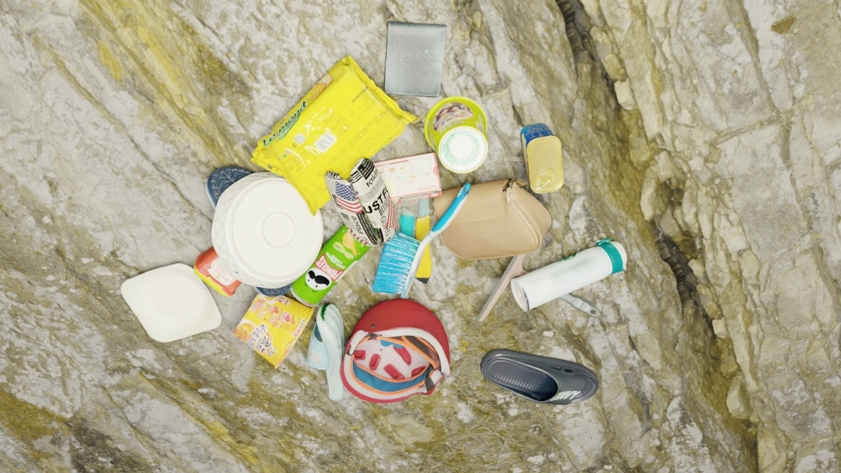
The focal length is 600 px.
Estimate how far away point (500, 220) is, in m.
1.024
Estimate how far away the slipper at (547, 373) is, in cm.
130.3
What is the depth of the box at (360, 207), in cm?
101.9
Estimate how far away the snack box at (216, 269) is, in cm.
114.0
